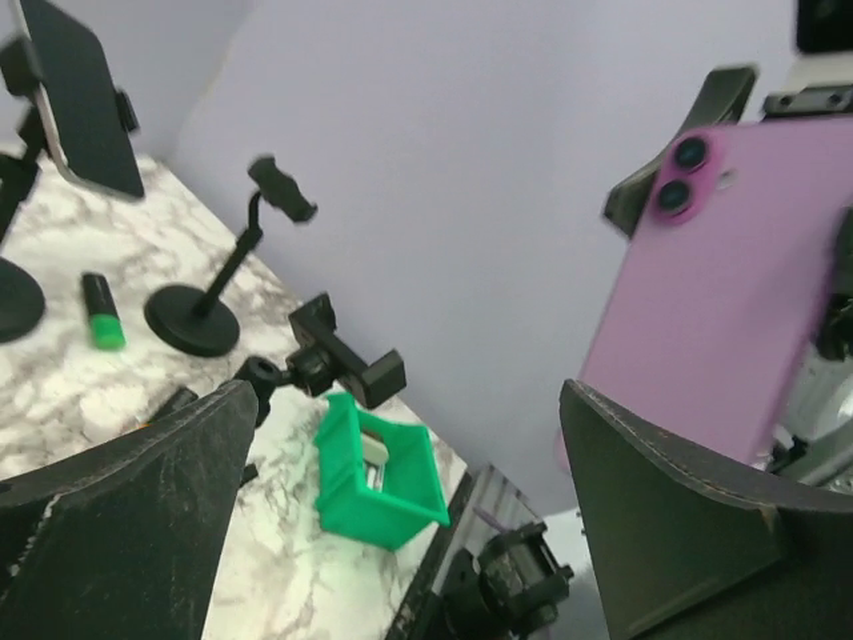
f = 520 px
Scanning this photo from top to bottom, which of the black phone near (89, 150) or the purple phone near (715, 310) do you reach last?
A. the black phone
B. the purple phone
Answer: B
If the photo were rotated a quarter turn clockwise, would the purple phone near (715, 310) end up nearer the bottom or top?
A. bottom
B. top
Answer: A
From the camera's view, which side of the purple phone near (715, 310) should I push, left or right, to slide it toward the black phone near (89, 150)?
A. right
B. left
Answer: A
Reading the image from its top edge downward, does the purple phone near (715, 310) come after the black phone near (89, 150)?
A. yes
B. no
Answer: A
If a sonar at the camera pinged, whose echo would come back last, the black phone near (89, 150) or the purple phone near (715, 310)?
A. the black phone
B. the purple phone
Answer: A
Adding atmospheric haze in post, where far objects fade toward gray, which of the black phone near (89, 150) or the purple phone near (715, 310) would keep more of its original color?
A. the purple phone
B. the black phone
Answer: A
